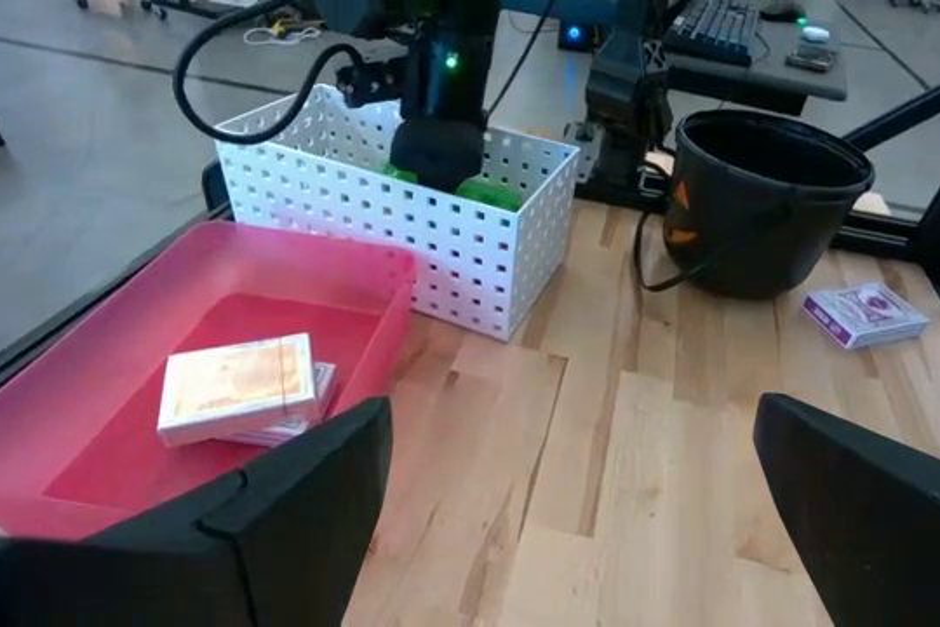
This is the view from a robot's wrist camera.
### Which way is the pink tray @ (72, 467), left or right of the gripper jaws?
left

### Forward gap along the approach axis between gripper tips and the pink tray @ (72, 467)? (in metres) Leave out the unit.
0.199

### Q: Based on the wrist camera image, which vertical direction must the end effector shift to point directly at the pink tray @ (72, 467)?
down

